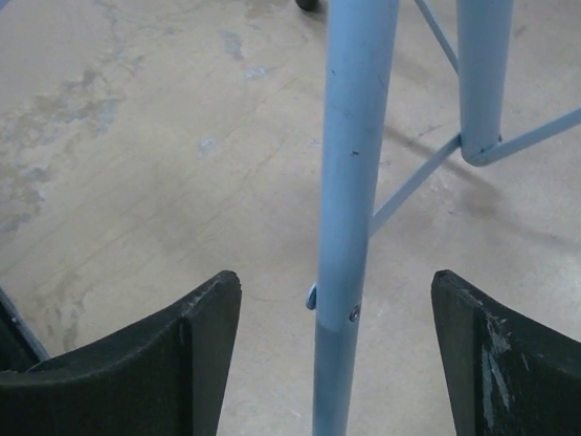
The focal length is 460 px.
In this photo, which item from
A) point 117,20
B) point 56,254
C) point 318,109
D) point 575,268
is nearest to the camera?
point 575,268

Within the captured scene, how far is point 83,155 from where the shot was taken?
38.7cm

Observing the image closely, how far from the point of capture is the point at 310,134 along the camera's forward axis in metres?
0.318

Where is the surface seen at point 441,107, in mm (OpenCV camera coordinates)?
(99, -72, 290)

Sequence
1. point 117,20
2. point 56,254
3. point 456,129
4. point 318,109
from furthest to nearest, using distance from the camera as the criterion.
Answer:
point 117,20 > point 56,254 > point 318,109 > point 456,129

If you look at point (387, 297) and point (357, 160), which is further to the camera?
point (387, 297)

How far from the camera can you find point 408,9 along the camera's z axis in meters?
0.329

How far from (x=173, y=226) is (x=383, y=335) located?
166mm

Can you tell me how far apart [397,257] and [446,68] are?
0.136 m

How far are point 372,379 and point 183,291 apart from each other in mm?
136

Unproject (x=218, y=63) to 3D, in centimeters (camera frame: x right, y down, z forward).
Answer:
(-5.6, -12.3, 37.6)

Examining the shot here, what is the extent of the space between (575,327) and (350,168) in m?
0.184

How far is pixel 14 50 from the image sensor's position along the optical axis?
0.479 metres

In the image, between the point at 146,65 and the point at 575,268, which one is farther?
the point at 146,65

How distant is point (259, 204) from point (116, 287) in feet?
0.376

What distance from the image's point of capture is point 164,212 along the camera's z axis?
336 mm

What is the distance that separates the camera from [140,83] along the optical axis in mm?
398

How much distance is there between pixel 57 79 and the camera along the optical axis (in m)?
0.439

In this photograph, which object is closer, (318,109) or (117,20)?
(318,109)

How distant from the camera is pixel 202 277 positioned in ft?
0.998

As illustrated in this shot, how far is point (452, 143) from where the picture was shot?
10.82 inches

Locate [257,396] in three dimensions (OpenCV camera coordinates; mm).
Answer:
(-19, 103, 261)

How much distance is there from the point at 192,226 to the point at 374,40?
25.1cm
